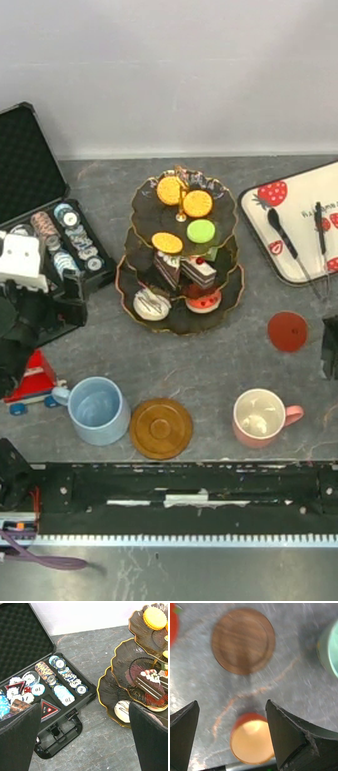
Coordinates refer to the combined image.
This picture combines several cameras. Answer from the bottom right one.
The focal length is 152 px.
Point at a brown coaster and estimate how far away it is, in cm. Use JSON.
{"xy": [243, 639], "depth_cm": 20.7}
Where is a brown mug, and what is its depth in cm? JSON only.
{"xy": [252, 741], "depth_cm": 22.1}
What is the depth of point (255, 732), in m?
0.23
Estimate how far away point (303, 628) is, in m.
0.22
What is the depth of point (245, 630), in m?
0.20
